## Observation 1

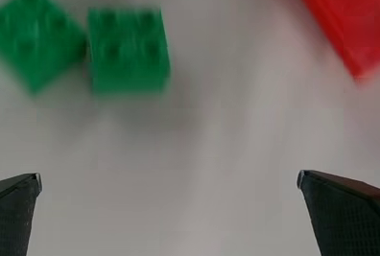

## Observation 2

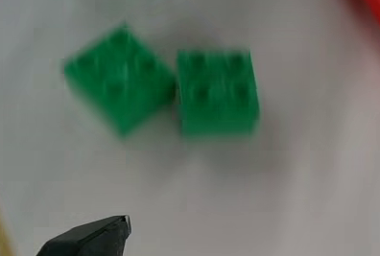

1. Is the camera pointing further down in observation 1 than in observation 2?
yes
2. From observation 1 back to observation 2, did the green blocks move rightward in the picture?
yes
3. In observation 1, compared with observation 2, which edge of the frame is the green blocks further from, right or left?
right
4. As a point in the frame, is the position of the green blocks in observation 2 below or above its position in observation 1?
below
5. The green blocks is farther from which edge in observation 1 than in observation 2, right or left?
right
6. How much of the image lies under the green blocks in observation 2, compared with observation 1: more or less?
less
